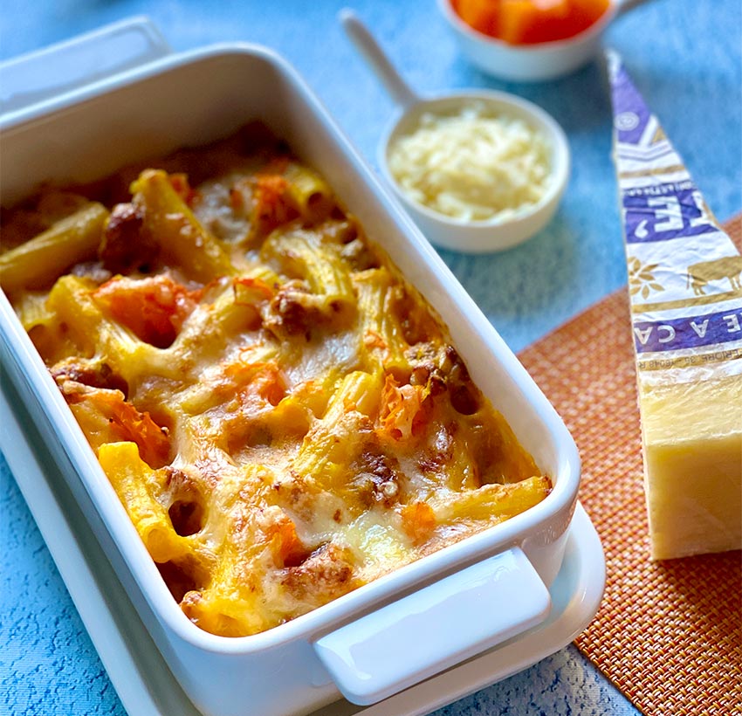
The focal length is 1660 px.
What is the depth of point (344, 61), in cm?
65.5
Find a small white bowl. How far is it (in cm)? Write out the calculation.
Location: (450, 106)
Endpoints: (340, 13), (535, 231)
Apparent span = √((535 - 340)² + (231 - 13)²) = 292 px
Actual span ≈ 10.4 cm
Distance from the camera = focal length × actual span / apparent span = 1660 × 10.4 / 292 = 59.1 cm
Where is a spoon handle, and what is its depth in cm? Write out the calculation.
Location: (376, 58)
Endpoints: (341, 10), (409, 105)
Apparent span = √((409 - 341)² + (105 - 10)²) = 117 px
Actual span ≈ 4.3 cm
Distance from the camera = focal length × actual span / apparent span = 1660 × 4.3 / 117 = 61.0 cm
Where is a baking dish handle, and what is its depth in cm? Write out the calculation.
Location: (436, 627)
Endpoints: (331, 674), (540, 578)
Apparent span = √((540 - 331)² + (674 - 578)²) = 230 px
Actual span ≈ 5.6 cm
Distance from the camera = focal length × actual span / apparent span = 1660 × 5.6 / 230 = 40.4 cm
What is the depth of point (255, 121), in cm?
55.2
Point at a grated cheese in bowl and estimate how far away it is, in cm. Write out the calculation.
Location: (471, 163)
Endpoints: (388, 158), (550, 168)
Apparent span = √((550 - 388)² + (168 - 158)²) = 162 px
Actual span ≈ 5.7 cm
Distance from the camera = focal length × actual span / apparent span = 1660 × 5.7 / 162 = 58.4 cm
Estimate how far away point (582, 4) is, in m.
0.629
